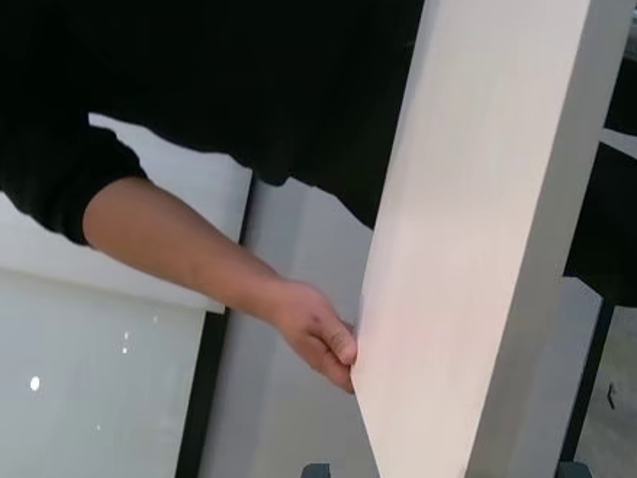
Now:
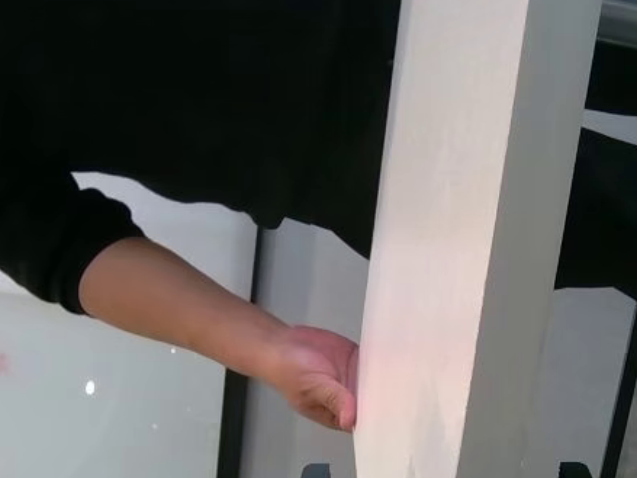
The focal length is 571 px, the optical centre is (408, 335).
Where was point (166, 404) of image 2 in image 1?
[131, 388]
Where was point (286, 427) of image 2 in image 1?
[250, 421]
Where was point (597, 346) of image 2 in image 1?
[554, 365]
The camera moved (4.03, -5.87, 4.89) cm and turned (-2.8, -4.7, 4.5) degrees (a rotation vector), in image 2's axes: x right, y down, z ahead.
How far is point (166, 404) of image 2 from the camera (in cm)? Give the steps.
In image 1: (131, 388)
Lens distortion: small
Corrected for the turn = (131, 388) rotated by (2.8, 4.7, -4.5) degrees = (191, 378)
Shift in y = 378 - 404 = -26 px
Pixels from centre = 378 - 335 = 43 px
Depth = (focal length · move down - pixels from centre · move ahead) / shift = (571 · (-5.87) - 43 · 4.89) / (-26) = (-3351.77 - 210.27) / (-26) = -3562.04 / (-26) = 137.0 cm
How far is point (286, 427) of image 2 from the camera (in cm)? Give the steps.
In image 1: (250, 421)
Lens distortion: small
Corrected for the turn = (250, 421) rotated by (2.8, 4.7, -4.5) degrees = (306, 401)
Shift in y = 401 - 427 = -26 px
Pixels from centre = 401 - 335 = 66 px
Depth = (focal length · move down - pixels from centre · move ahead) / shift = (571 · (-5.87) - 66 · 4.89) / (-26) = (-3351.77 - 322.74) / (-26) = -3674.51 / (-26) = 141.3 cm
